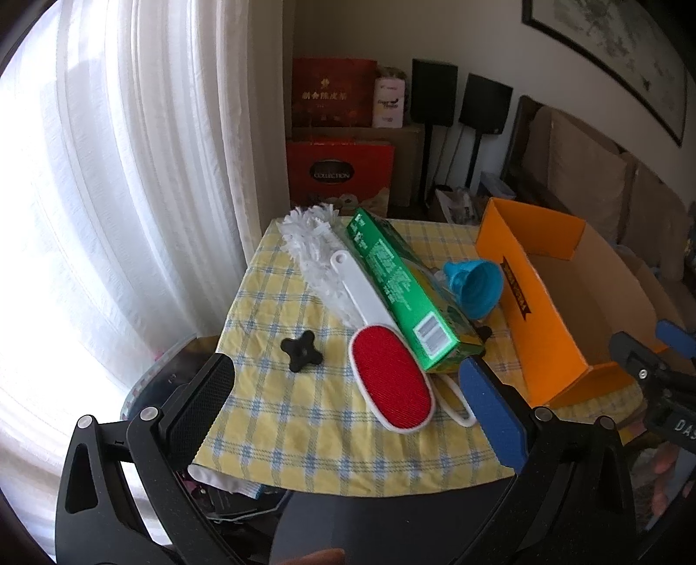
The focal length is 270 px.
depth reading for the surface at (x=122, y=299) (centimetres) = 31.6
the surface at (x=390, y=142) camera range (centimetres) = 69.2
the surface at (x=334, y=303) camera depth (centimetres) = 27.0
